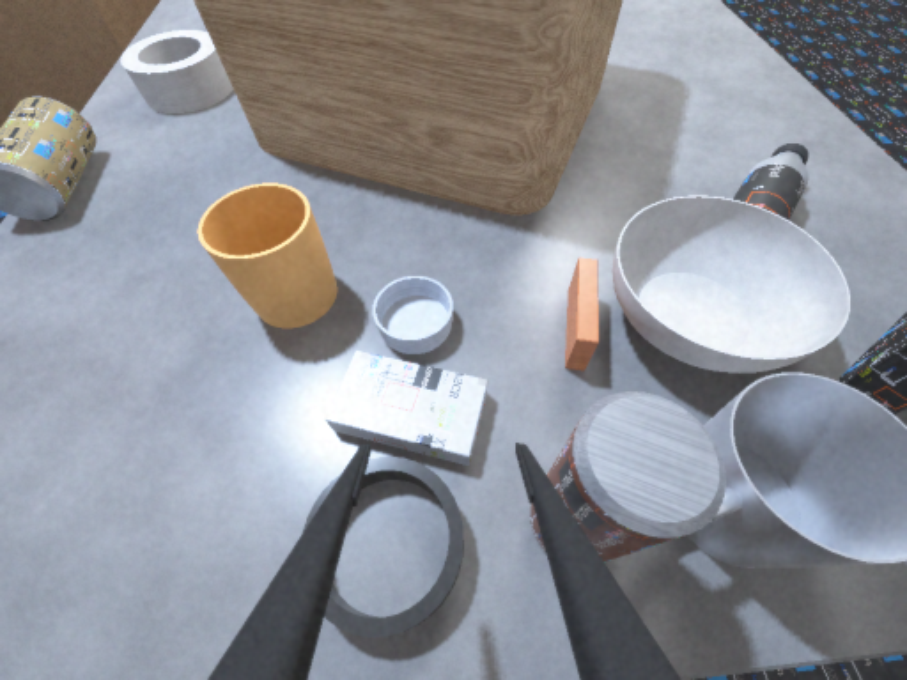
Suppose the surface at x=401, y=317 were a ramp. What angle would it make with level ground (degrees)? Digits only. 0
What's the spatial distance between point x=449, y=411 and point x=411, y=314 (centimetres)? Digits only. 10.2
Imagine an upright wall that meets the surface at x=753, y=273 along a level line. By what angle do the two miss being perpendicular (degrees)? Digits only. 46
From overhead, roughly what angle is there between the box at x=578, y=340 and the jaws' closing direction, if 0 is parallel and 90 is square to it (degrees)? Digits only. 79
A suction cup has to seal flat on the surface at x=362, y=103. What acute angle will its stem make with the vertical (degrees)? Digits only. 90
